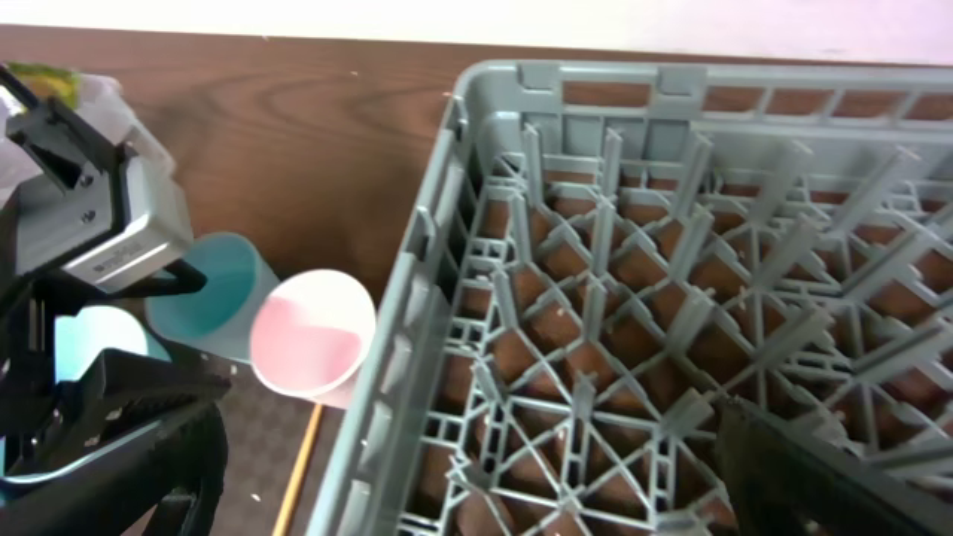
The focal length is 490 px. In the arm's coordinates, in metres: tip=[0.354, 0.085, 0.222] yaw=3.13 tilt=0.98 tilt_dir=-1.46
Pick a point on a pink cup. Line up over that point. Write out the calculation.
Pink cup: at (316, 320)
Going straight down, the gripper lands at: (535, 518)
Error right in the picture ≈ -0.117 m
Error up in the picture ≈ 0.098 m
Picture right, in the arm's axes = (cos(yaw), sin(yaw)) = (cos(3.13), sin(3.13)) = (-1.000, 0.012)
Picture up, in the arm's axes = (-sin(yaw), cos(yaw)) = (-0.012, -1.000)
Move = error right × picture right + error up × picture up = -0.117 × (-1.000, 0.012) + 0.098 × (-0.012, -1.000) = (0.116, -0.099) m
New position = tip + move = (0.354, 0.085) + (0.116, -0.099) = (0.470, -0.014) m
Length of the move = √(0.116² + (-0.099)²) = 0.153 m
Lined up before the move (within 0.02 m)? 0.153 ≥ 0.02, so no
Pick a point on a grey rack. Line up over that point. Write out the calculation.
Grey rack: at (865, 200)
Going straight down, the gripper lands at: (535, 518)
Error right in the picture ≈ 0.221 m
Error up in the picture ≈ 0.177 m
Picture right, in the arm's axes = (cos(yaw), sin(yaw)) = (cos(3.13), sin(3.13)) = (-1.000, 0.012)
Picture up, in the arm's axes = (-sin(yaw), cos(yaw)) = (-0.012, -1.000)
Move = error right × picture right + error up × picture up = 0.221 × (-1.000, 0.012) + 0.177 × (-0.012, -1.000) = (-0.223, -0.174) m
New position = tip + move = (0.354, 0.085) + (-0.223, -0.174) = (0.131, -0.089) m
Length of the move = √((-0.223)² + (-0.174)²) = 0.283 m
Lined up before the move (within 0.02 m)? 0.283 ≥ 0.02, so no
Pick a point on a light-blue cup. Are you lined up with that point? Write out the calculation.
Light-blue cup: at (203, 319)
Going straight down, the gripper lands at: (535, 518)
Error right in the picture ≈ -0.212 m
Error up in the picture ≈ 0.115 m
Picture right, in the arm's axes = (cos(yaw), sin(yaw)) = (cos(3.13), sin(3.13)) = (-1.000, 0.012)
Picture up, in the arm's axes = (-sin(yaw), cos(yaw)) = (-0.012, -1.000)
Move = error right × picture right + error up × picture up = -0.212 × (-1.000, 0.012) + 0.115 × (-0.012, -1.000) = (0.211, -0.118) m
New position = tip + move = (0.354, 0.085) + (0.211, -0.118) = (0.565, -0.033) m
Length of the move = √(0.211² + (-0.118)²) = 0.242 m
Lined up (within 0.02 m)? 0.242 ≥ 0.02, so no
